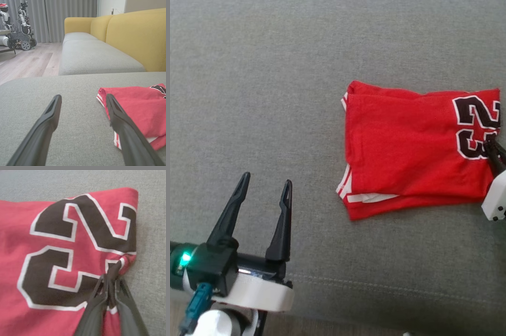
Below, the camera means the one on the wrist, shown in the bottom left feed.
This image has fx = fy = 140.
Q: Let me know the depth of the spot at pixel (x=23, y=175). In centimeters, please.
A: Depth: 32.9 cm.
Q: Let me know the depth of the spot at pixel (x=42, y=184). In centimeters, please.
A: Depth: 27.4 cm.
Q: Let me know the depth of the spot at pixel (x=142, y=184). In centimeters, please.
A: Depth: 19.5 cm.
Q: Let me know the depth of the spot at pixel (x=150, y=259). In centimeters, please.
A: Depth: 11.6 cm.
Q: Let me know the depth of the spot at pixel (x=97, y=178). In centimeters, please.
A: Depth: 23.9 cm.
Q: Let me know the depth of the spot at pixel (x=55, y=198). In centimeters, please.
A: Depth: 22.4 cm.
